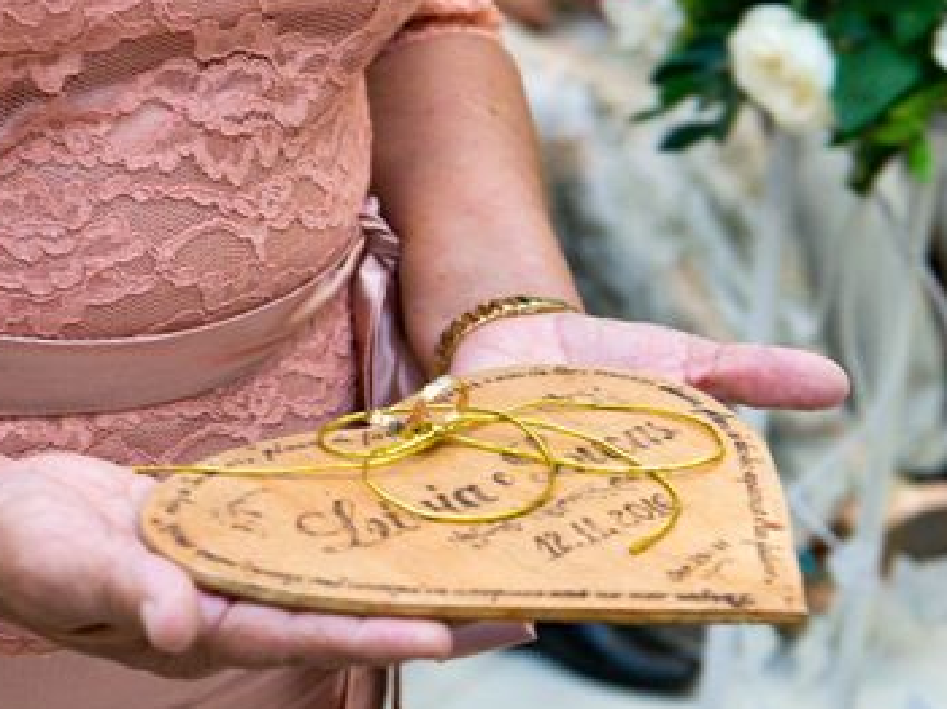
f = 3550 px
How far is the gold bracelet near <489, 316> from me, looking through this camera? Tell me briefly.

1.178 m.

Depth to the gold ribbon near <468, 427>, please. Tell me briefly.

Approximately 1.112 m.

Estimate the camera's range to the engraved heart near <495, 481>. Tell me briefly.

Its depth is about 1.082 m.

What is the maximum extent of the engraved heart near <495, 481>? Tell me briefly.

I'd put the engraved heart near <495, 481> at 0.188 m.

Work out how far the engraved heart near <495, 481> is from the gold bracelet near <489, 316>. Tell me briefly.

Roughly 0.112 m.

